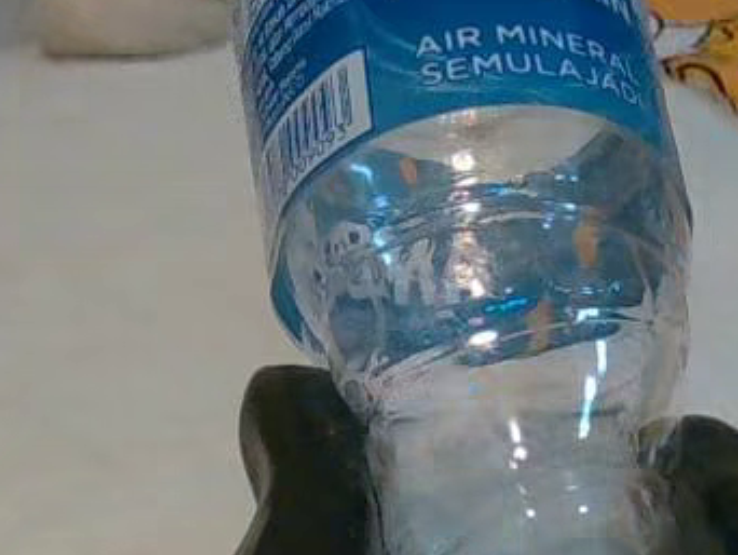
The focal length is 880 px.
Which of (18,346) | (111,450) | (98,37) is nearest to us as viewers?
(111,450)

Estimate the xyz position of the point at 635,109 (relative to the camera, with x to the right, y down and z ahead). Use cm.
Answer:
(3.2, -2.0, 10.6)

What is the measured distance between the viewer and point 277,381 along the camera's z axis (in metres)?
0.103

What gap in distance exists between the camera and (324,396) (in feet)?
0.328

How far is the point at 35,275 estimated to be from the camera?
1.642ft

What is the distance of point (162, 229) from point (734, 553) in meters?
0.495

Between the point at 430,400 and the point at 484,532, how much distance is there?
0.049ft

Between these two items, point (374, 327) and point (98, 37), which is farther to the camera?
point (98, 37)

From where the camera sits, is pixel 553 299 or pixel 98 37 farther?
pixel 98 37

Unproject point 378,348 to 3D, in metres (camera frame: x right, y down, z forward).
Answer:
(0.001, 0.008, 0.096)

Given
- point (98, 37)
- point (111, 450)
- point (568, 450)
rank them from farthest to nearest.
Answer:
point (98, 37)
point (111, 450)
point (568, 450)

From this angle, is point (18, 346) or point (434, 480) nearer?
point (434, 480)

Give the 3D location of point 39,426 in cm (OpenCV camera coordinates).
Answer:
(-13.6, 6.3, 37.3)

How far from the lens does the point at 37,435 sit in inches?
14.45

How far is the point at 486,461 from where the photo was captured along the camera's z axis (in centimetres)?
8.9

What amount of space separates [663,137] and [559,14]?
21mm

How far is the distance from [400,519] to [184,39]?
931mm

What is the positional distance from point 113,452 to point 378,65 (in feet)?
0.937

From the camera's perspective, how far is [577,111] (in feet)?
0.329

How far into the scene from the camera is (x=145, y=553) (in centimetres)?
29.9

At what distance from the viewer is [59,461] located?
350 millimetres

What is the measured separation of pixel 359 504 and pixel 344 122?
0.143ft

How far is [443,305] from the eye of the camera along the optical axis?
9.5cm
